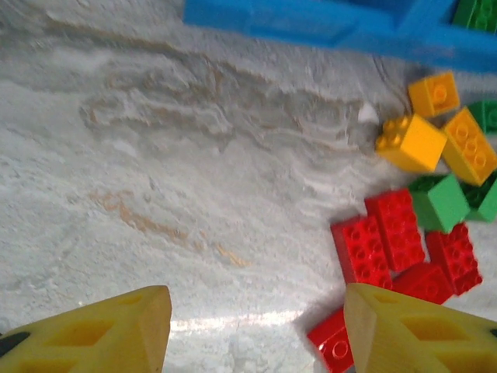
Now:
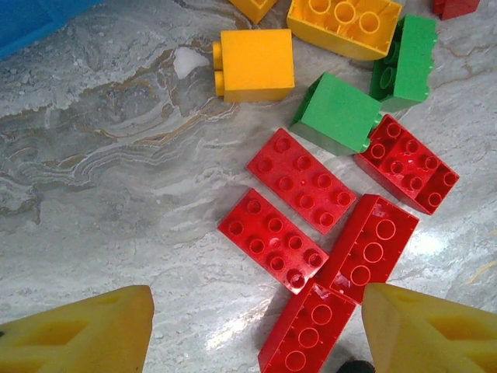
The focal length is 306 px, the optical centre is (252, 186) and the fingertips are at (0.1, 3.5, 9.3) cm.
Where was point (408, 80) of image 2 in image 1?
[488, 207]
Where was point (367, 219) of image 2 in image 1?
[425, 278]
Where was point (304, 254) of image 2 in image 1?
[382, 277]
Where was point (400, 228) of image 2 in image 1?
[439, 294]
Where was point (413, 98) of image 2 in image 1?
[487, 217]
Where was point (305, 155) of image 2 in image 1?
[415, 215]
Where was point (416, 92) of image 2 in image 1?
[490, 216]
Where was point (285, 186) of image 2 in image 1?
[392, 226]
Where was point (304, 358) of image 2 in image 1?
[346, 350]
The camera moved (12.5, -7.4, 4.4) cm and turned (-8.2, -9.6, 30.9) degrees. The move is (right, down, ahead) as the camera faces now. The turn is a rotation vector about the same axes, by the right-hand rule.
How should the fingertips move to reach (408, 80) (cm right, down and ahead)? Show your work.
Same point in image 1: (488, 207)
Lens distortion: small
Without the rotation = (488, 207) rotated by (8.2, 9.6, -30.9) degrees = (549, 0)
Shift in x = 549 - 408 = 141 px
Pixels from centre = 549 - 252 = 297 px
Depth = (focal length * move right - pixels from centre * move ahead) / shift = (306 * 12.5 - 297 * 4.4) / 141 = (3825 - 1306.8) / 141 = 2518.2 / 141 = 17.9 cm
Right of the camera ~ 9.3 cm
Down from the camera ~ -6.3 cm
From the fingertips = (right, down, depth) - fingertips = (9.3, -6.3, 17.9) - (0.1, 3.5, 9.3) = (9.2, -9.8, 8.6) cm
Between the fingers? no
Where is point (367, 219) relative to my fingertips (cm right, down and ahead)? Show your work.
Same point in image 1: (425, 278)
Lens distortion: small
Without the rotation = (425, 278) rotated by (8.2, 9.6, -30.9) degrees = (511, 116)
Shift in x = 511 - 367 = 144 px
Pixels from centre = 511 - 252 = 259 px
Depth = (focal length * move right - pixels from centre * move ahead) / shift = (306 * 12.5 - 259 * 4.4) / 144 = (3825 - 1139.6) / 144 = 2685.4 / 144 = 18.6 cm
Right of the camera = (x - centre x) * depth / focal length = (367 - 252) * 18.6 / 306 = 7.0 cm
Down from the camera = (y - centre y) * depth / focal length = (219 - 186) * 18.6 / 306 = 2.0 cm
From the fingertips = (right, down, depth) - fingertips = (7.0, 2.0, 18.6) - (0.1, 3.5, 9.3) = (6.9, -1.5, 9.3) cm
Between the fingers? no
